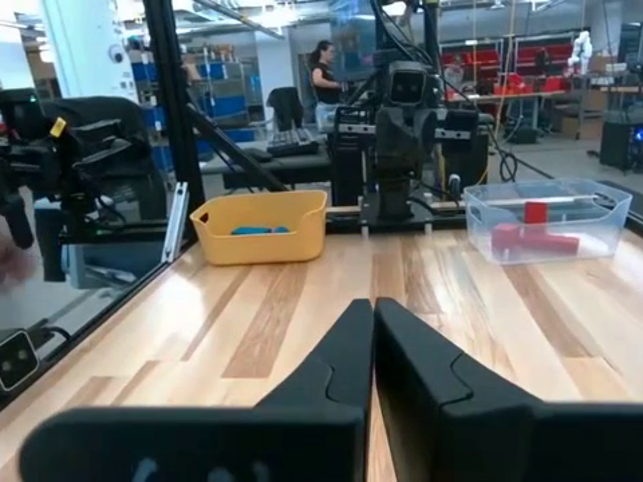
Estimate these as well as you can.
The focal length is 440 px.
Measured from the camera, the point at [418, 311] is 49.1 cm away.
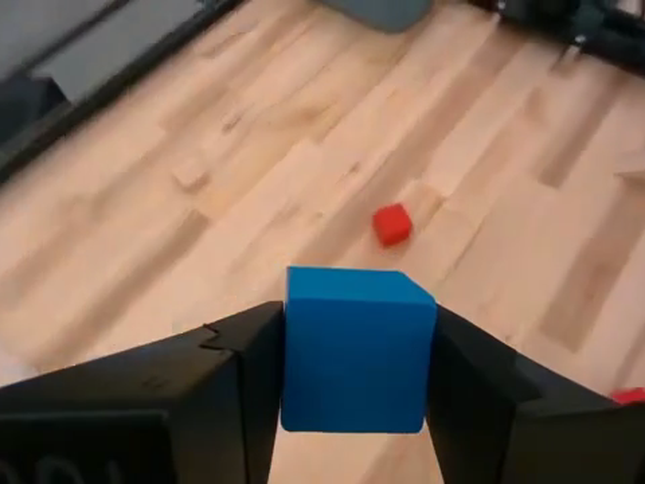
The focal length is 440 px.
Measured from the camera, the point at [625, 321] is 41.7 cm away.
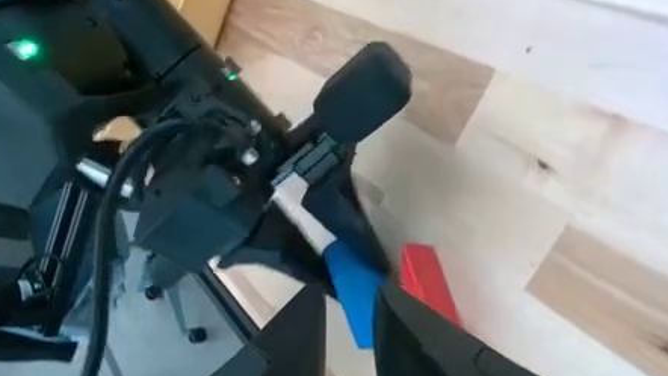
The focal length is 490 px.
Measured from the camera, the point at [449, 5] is 30.0 cm away.
